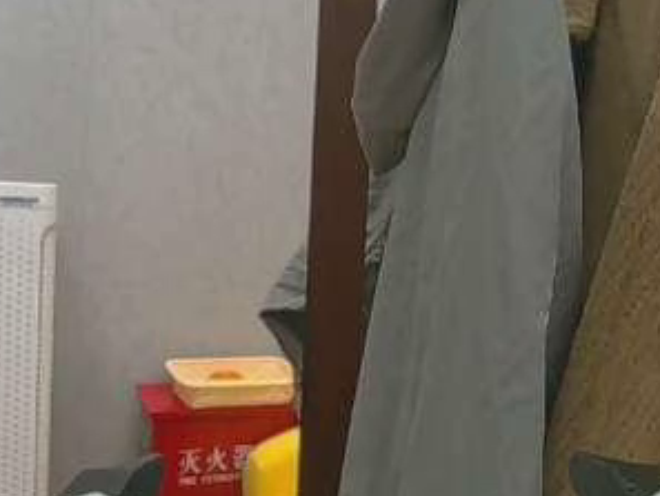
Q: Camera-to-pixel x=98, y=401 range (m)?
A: Approx. 2.0 m.
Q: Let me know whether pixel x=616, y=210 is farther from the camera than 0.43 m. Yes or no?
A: No.
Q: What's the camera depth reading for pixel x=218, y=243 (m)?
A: Approx. 2.1 m.
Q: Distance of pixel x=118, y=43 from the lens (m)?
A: Approx. 2.0 m.
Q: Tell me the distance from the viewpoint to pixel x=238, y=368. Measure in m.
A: Approx. 2.1 m.
